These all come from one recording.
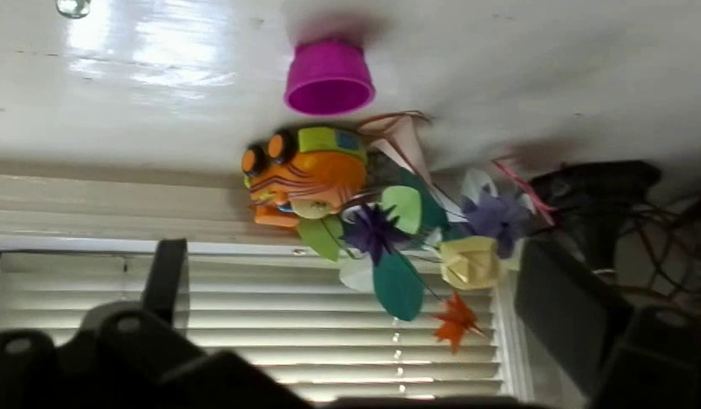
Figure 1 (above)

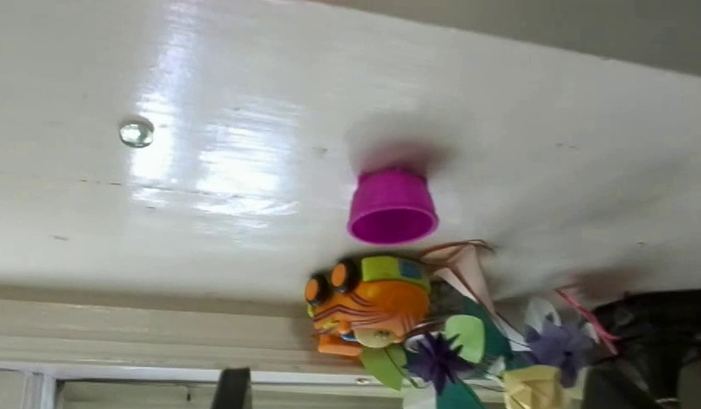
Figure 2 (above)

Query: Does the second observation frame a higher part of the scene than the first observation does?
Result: yes
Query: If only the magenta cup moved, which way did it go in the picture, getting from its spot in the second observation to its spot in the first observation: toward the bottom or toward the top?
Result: toward the top
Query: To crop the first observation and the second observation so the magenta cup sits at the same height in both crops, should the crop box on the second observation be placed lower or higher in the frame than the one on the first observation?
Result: lower
